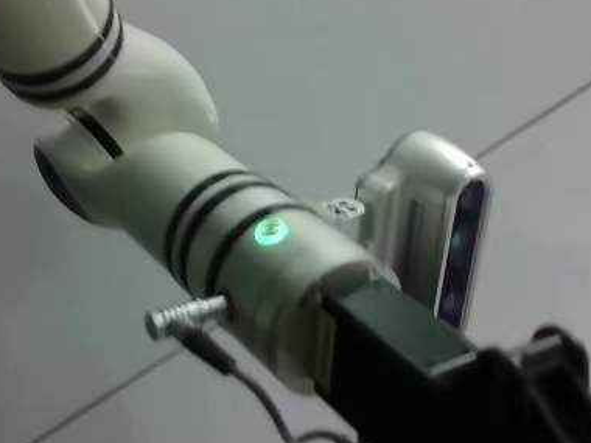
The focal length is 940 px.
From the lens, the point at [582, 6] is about 71.7 cm away.
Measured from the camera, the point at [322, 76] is 64.4 cm away.
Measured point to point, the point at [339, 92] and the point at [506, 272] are 19.1 cm apart.
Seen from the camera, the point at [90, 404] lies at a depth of 60.4 cm.
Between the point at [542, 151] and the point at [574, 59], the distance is 7.1 cm.
